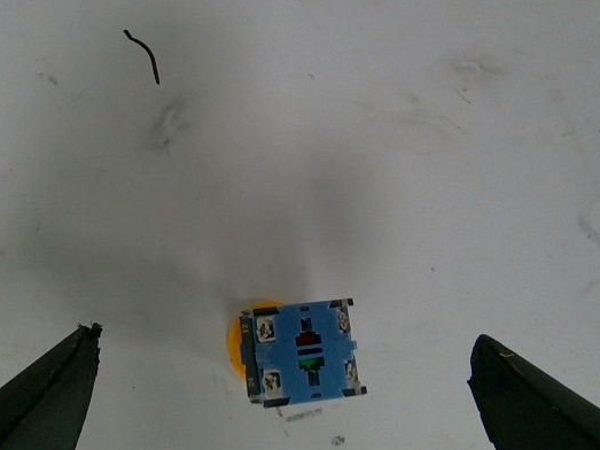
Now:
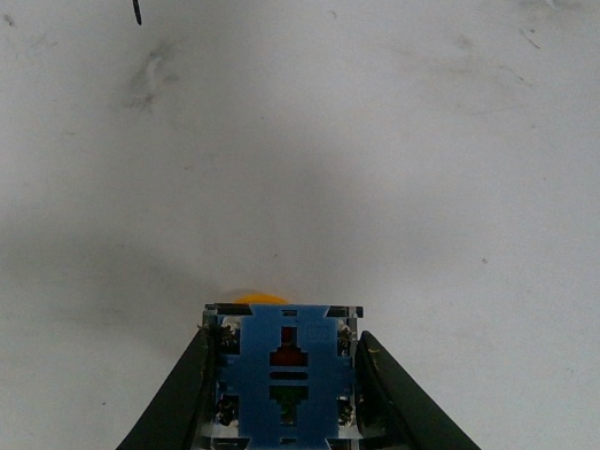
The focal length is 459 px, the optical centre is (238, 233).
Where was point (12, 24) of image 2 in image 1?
[55, 84]
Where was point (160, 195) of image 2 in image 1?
[176, 219]
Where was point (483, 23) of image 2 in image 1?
[427, 83]
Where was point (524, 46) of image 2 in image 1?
[459, 101]
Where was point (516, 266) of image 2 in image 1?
[458, 273]
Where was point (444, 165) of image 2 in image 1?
[400, 194]
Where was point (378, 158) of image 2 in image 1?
[348, 189]
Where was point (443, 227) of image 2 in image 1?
[400, 243]
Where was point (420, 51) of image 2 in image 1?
[379, 105]
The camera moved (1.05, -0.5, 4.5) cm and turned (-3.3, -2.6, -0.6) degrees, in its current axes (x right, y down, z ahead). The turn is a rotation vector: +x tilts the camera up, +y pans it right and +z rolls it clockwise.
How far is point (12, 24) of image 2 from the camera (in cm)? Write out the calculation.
Same point in image 1: (55, 84)
Lens distortion: small
Corrected for the turn = (55, 84) rotated by (3.3, 2.6, 0.6) degrees = (77, 55)
Shift in x = 77 - 12 = 65 px
Pixels from centre = 77 - 238 = -161 px
Depth = (focal length * move right - pixels from centre * move ahead) / shift = (459 * 1.05 - (-161) * 4.5) / 65 = (481.95 - (-724.5)) / 65 = 1206.45 / 65 = 18.6 cm
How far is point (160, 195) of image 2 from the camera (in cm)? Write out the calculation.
Same point in image 1: (176, 219)
Lens distortion: small
Corrected for the turn = (176, 219) rotated by (3.3, 2.6, 0.6) degrees = (197, 192)
Shift in x = 197 - 160 = 37 px
Pixels from centre = 197 - 238 = -41 px
Depth = (focal length * move right - pixels from centre * move ahead) / shift = (459 * 1.05 - (-41) * 4.5) / 37 = (481.95 - (-184.5)) / 37 = 666.45 / 37 = 18.0 cm
